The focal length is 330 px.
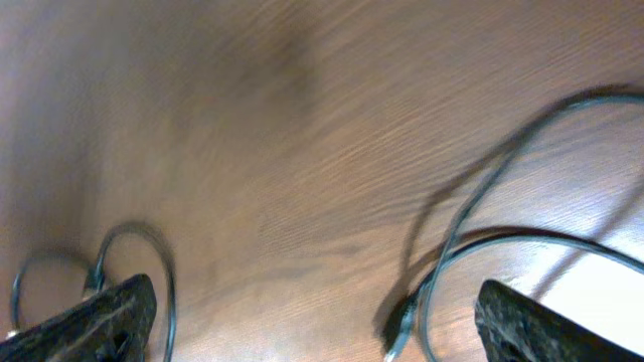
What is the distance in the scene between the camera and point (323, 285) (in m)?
0.262

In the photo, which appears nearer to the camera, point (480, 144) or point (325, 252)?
point (480, 144)

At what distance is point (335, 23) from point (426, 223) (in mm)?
154

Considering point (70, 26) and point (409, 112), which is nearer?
point (409, 112)

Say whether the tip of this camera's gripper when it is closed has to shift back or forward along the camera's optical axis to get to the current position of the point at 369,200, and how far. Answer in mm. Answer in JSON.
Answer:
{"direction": "forward", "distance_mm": 145}

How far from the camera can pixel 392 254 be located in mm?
241

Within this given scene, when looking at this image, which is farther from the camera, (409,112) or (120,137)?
(120,137)

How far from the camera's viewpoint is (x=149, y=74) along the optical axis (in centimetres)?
27.8

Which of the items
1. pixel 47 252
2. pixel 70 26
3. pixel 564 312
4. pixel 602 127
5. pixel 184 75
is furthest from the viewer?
pixel 47 252

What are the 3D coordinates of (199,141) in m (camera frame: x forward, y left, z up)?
(0.274, 0.101, 0.032)

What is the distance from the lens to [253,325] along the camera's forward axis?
28.9 centimetres

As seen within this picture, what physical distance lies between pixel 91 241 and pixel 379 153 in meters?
0.306

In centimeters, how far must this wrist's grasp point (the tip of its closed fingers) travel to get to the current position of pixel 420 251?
15.9

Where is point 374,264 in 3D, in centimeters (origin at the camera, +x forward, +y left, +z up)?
(24.7, -4.2, -6.5)

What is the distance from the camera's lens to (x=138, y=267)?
31.9 centimetres

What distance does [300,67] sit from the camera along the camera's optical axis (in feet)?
0.784

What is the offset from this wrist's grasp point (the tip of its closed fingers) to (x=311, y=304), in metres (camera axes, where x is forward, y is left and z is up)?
(0.173, 0.006, -0.068)

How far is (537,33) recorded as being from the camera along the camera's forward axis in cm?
19.3

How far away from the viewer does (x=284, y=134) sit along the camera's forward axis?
25.1 centimetres

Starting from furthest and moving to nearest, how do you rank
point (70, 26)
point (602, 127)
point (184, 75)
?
point (70, 26)
point (184, 75)
point (602, 127)

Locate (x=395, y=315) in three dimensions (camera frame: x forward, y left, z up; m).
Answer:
(0.249, -0.059, -0.104)

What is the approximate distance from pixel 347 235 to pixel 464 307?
97 millimetres

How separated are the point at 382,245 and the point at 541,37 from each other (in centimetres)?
16.6

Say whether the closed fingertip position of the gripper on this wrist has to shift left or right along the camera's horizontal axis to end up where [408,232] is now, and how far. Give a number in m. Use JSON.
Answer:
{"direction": "right", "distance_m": 0.064}

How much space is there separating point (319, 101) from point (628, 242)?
215mm

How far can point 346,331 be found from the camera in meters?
0.263

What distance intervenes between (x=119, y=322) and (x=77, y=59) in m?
0.317
